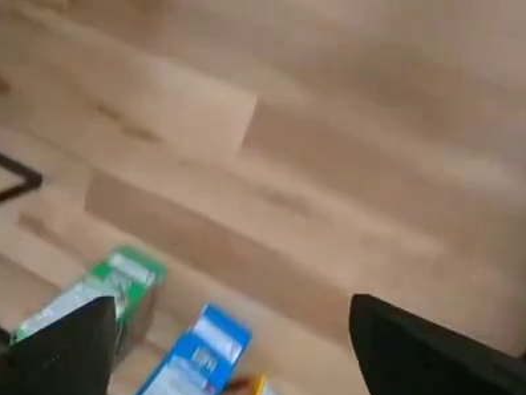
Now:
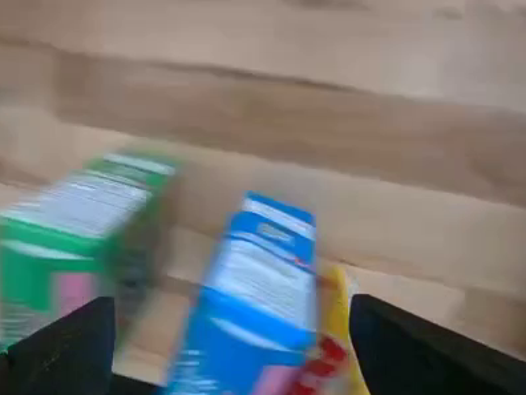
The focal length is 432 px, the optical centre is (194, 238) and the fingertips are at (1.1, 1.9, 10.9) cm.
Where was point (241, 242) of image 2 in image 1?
[169, 368]
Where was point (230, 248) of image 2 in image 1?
[161, 373]
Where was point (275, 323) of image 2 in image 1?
out of view
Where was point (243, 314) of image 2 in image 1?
out of view
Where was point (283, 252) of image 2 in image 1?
[201, 379]
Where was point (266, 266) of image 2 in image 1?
[178, 393]
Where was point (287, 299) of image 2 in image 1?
out of view
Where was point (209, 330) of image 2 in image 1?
out of view
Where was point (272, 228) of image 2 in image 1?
[206, 352]
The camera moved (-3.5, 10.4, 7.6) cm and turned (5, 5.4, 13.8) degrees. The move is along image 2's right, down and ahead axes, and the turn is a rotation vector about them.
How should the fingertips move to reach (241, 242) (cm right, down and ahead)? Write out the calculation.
In image 1: (169, 368)
Lens distortion: small
Without the rotation = (169, 368) rotated by (-5, -5.4, -13.8) degrees = (165, 418)
Disparity in y = 418 − 242 = 176 px
Pixels from centre = 418 − 238 = 180 px
Depth = (focal length × move down − pixels from centre × move ahead) / disparity = (432 × 10.4 − 180 × 7.6) / 176 = (4492.8 − 1368) / 176 = 3124.8 / 176 = 17.8 cm
Right of the camera = (x − centre x) × depth / focal length = (241 − 194) × 17.8 / 432 = 1.9 cm
Down from the camera = (y − centre y) × depth / focal length = (242 − 238) × 17.8 / 432 = 0.2 cm
From the fingertips = (right, down, depth) − fingertips = (1.9, 0.2, 17.8) − (1.1, 1.9, 10.9) = (0.8, -1.7, 6.9) cm
Would the fingertips close on that exact spot? no
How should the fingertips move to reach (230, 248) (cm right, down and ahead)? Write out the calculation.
In image 1: (161, 373)
Lens distortion: small
Without the rotation = (161, 373) rotated by (-5, -5.4, -13.8) degrees = (158, 426)
Disparity in y = 426 − 248 = 178 px
Pixels from centre = 426 − 238 = 188 px
Depth = (focal length × move down − pixels from centre × move ahead) / disparity = (432 × 10.4 − 188 × 7.6) / 178 = (4492.8 − 1428.8) / 178 = 3064 / 178 = 17.2 cm
Right of the camera = (x − centre x) × depth / focal length = (230 − 194) × 17.2 / 432 = 1.4 cm
Down from the camera = (y − centre y) × depth / focal length = (248 − 238) × 17.2 / 432 = 0.4 cm
From the fingertips = (right, down, depth) − fingertips = (1.4, 0.4, 17.2) − (1.1, 1.9, 10.9) = (0.3, -1.5, 6.3) cm
Would the fingertips close on that exact spot? no
